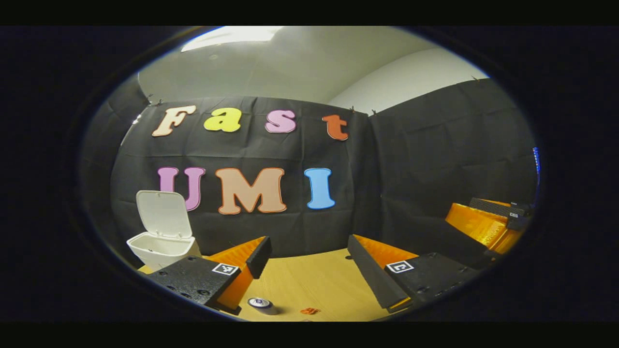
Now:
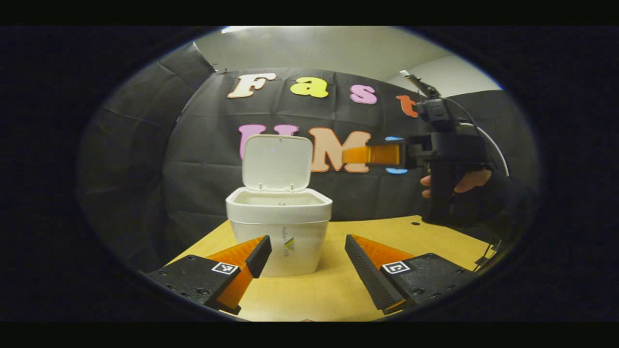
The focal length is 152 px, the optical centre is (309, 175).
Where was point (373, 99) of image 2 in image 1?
[291, 126]
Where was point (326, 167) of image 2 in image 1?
[237, 209]
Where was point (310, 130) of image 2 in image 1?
[217, 172]
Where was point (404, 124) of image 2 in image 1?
[327, 151]
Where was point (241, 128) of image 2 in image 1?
[159, 171]
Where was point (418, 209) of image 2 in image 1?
hidden
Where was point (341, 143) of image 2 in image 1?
[250, 183]
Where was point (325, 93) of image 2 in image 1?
[237, 125]
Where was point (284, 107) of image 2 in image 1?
[194, 147]
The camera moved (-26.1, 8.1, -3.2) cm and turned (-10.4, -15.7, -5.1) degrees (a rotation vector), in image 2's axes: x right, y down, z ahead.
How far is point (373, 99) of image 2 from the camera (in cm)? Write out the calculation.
Match in image 1: (291, 126)
Lens distortion: too large to triangulate
Depth: about 82.7 cm
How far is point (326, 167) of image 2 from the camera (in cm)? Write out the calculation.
Match in image 1: (237, 209)
Lens distortion: too large to triangulate
Depth: about 80.1 cm
